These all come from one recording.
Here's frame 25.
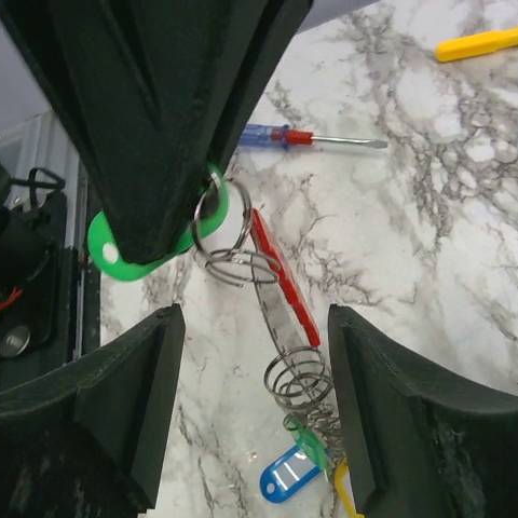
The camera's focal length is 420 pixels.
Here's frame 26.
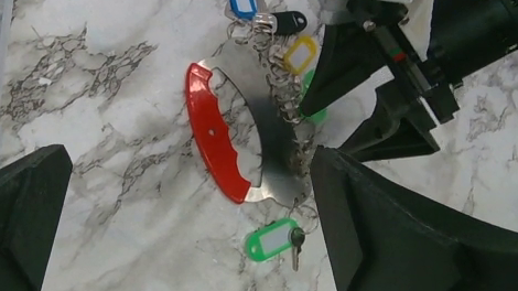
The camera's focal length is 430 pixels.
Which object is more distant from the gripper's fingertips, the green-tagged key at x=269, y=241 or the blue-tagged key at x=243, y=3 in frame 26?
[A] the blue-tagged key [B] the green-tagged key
A
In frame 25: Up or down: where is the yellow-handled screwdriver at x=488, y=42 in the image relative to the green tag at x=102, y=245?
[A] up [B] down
A
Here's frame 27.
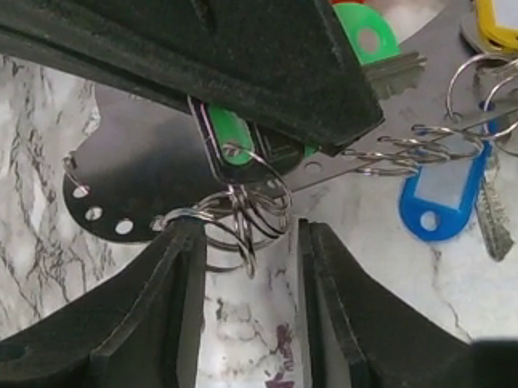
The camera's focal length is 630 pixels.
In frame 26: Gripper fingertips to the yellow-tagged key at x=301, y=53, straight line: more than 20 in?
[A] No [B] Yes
A
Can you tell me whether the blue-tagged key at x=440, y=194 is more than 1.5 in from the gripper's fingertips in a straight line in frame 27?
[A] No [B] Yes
B
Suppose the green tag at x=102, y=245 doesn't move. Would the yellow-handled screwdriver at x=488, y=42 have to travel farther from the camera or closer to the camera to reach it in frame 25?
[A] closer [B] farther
A
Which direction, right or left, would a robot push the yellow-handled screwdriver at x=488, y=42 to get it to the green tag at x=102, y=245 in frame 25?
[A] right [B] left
B
